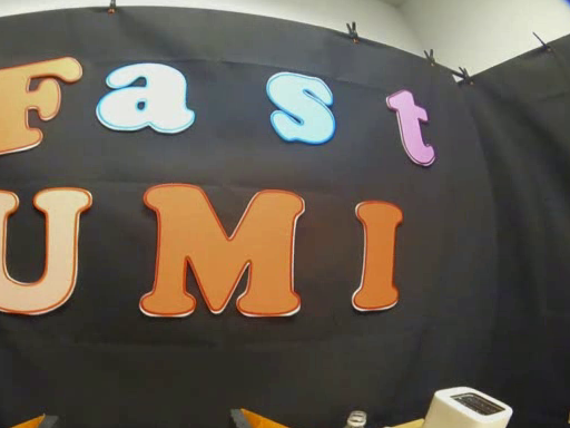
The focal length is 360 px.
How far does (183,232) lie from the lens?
70.7cm

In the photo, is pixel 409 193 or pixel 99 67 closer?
pixel 99 67

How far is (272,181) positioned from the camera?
0.820m

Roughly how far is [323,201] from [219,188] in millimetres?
254

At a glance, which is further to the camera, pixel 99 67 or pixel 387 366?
pixel 387 366

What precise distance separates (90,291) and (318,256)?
51.6cm

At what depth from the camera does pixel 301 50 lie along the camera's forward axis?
39.11 inches

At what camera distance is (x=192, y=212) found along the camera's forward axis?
2.376 feet

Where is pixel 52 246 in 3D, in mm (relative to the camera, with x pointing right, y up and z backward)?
(-460, -68, -599)

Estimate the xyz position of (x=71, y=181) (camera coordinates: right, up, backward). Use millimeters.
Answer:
(-441, 91, -653)

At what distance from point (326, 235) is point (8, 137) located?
0.794m

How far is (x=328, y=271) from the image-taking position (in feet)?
2.751

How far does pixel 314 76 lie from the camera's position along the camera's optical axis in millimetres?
972

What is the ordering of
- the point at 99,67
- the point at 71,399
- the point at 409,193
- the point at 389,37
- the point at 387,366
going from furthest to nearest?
the point at 389,37
the point at 409,193
the point at 387,366
the point at 99,67
the point at 71,399

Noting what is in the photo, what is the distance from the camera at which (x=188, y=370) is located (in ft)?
2.185

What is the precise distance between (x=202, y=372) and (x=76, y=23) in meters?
1.105

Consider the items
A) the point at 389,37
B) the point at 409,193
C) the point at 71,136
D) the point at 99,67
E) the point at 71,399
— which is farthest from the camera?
the point at 389,37

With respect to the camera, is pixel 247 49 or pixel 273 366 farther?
pixel 247 49

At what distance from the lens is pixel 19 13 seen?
0.751m

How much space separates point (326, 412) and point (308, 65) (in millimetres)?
1060

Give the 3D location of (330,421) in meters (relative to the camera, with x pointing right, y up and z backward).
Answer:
(0.175, -0.585, -0.792)

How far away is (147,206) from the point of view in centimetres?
69.6

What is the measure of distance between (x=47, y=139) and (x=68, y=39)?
15.14 inches
